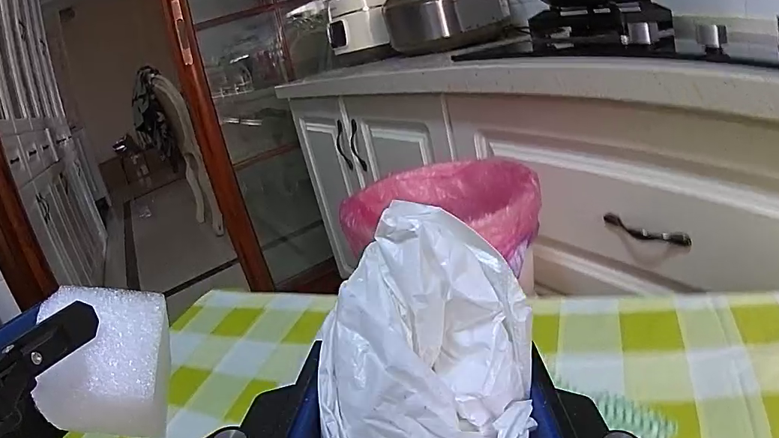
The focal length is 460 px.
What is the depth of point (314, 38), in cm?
152.1
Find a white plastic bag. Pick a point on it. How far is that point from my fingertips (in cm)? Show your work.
Where the fingertips would meet: at (425, 369), depth ≈ 12.9 cm
White plastic bag: at (424, 363), depth ≈ 9.3 cm
Ahead = object depth − fingertip depth = 9.3 − 12.9 = -3.6 cm
Right of the fingertips ≈ 0.0 cm
Down from the fingertips ≈ -1.1 cm
Total distance = √(ahead² + right² + down²) = √((-3.6)² + 0.0² + (-1.1)²) = 3.8 cm
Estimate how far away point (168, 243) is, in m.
2.708
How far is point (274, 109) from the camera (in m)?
1.507
